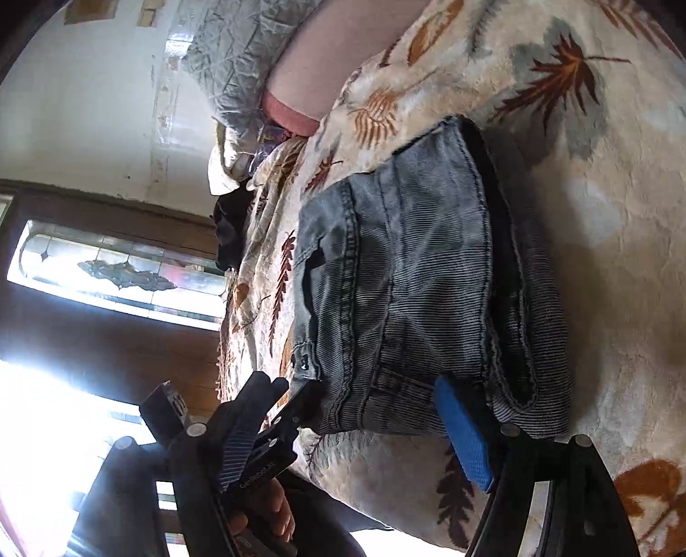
1. Need depth of the spot at pixel (537, 374) from the camera. Reply in plain English.
Maybe 3.5 in.
2. Now find how far the spot at pixel (537, 374) is from the spot at pixel (475, 350). Reply in plain English.
About 1.2 in, straight-line.
3. Does the spot at pixel (139, 311) or the spot at pixel (506, 384) sit farther from the camera? Reply in plain English.
That's the spot at pixel (139, 311).
4. Which is the closer of the two, the spot at pixel (129, 333) or the spot at pixel (475, 350)? Reply in plain English.
It looks like the spot at pixel (475, 350) is nearer.
